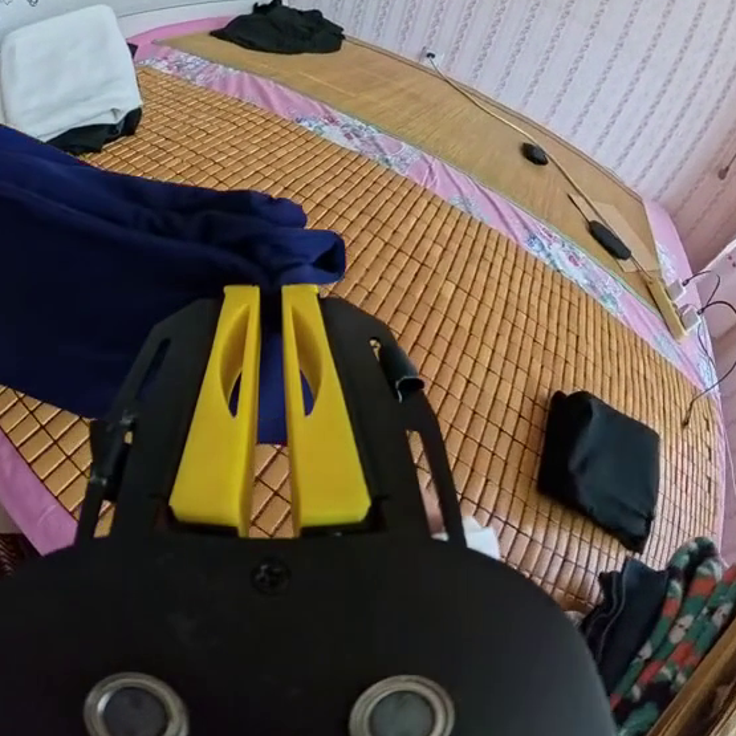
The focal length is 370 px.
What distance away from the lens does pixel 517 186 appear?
35.68 inches

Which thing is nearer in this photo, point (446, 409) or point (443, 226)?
point (446, 409)

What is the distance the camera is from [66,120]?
15.87 inches

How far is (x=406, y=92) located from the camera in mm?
1037

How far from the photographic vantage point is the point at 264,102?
2.439 feet

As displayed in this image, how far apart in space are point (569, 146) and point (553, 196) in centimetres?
64.2

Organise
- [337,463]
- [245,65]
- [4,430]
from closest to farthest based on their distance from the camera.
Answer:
[337,463] → [4,430] → [245,65]

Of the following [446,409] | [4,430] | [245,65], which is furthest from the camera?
[245,65]

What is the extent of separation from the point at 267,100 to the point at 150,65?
1.375 feet

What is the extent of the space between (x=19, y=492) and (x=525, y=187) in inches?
47.81

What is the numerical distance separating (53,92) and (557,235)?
116.0 centimetres

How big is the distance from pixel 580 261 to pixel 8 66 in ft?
4.36

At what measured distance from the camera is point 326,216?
601 mm

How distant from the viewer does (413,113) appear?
95.1 cm

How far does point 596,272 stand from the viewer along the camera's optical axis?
2.714ft

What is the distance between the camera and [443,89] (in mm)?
1168

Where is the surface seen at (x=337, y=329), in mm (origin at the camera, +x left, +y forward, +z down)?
(8, 97, -10)

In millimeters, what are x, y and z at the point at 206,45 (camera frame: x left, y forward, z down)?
(502, 852, -1088)

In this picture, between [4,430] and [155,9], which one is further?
[155,9]

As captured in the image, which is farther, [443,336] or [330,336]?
[443,336]

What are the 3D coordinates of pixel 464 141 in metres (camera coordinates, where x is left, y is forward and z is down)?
(-0.317, 0.950, -0.634)

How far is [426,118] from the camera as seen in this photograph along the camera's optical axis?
3.147ft
